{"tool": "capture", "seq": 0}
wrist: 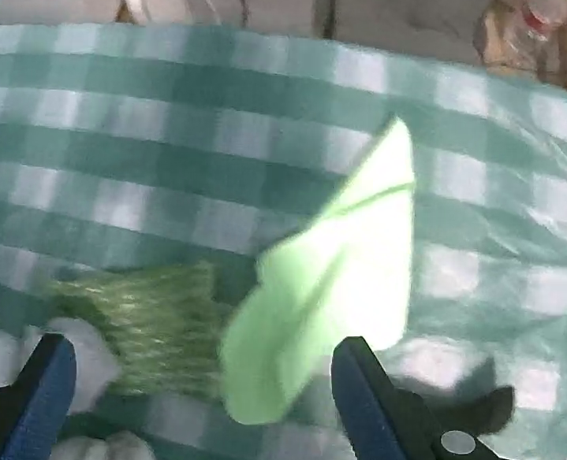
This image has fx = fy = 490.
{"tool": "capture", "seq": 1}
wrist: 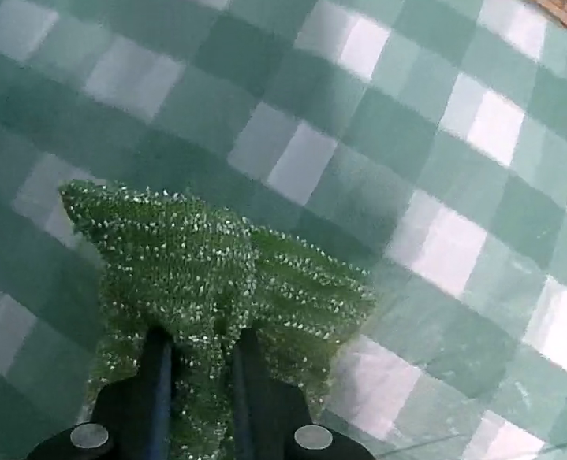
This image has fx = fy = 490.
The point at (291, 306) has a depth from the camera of 120 millimetres.
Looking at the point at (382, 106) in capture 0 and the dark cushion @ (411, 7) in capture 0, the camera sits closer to the point at (382, 106) in capture 0.
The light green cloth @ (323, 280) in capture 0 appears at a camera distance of 273 millimetres.
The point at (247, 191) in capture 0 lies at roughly 291 millimetres from the camera.
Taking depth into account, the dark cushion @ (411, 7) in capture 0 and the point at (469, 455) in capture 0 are 866 millimetres apart.
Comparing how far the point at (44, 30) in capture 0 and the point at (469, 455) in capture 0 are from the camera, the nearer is the point at (469, 455) in capture 0.
